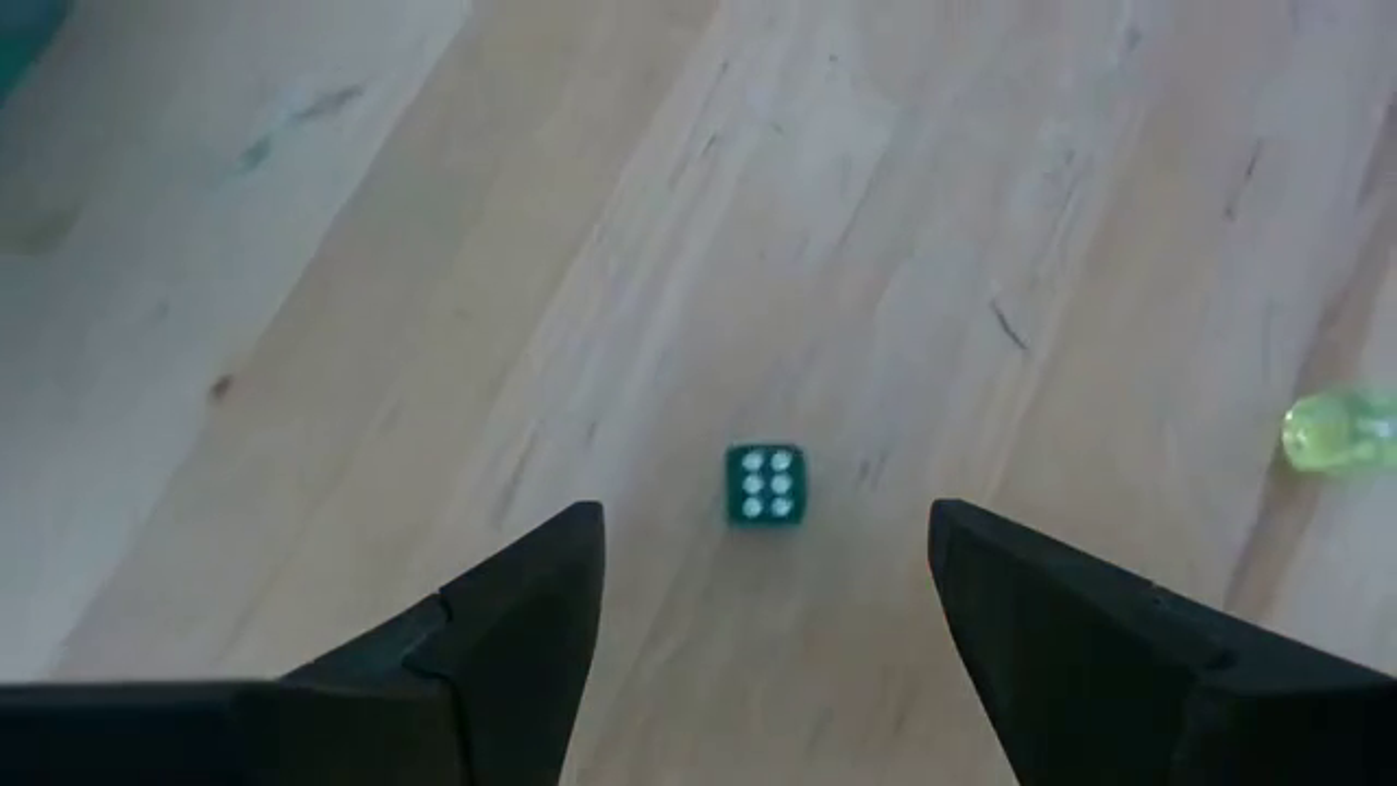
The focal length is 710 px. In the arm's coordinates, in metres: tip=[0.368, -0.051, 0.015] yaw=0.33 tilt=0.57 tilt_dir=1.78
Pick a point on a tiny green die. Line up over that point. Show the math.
Tiny green die: at (765, 481)
Spot straight below the gripper: (758, 526)
Gap right in the image ≈ 0.002 m
Gap up in the image ≈ 0.008 m
Image right, in the arm's axes = (cos(yaw), sin(yaw)) = (cos(0.33), sin(0.33)) = (0.946, 0.324)
Image up, in the arm's axes = (-sin(yaw), cos(yaw)) = (-0.324, 0.946)
Move = gap right × image right + gap up × image up = 0.002 × (0.946, 0.324) + 0.008 × (-0.324, 0.946) = (-0.001, 0.008) m
Target = tip + move = (0.368, -0.051) + (-0.001, 0.008) = (0.367, -0.043) m
Length of the move = √((-0.001)² + 0.008²) = 0.008 m
Already lined up (within 0.02 m)? 0.008 < 0.02, so yes
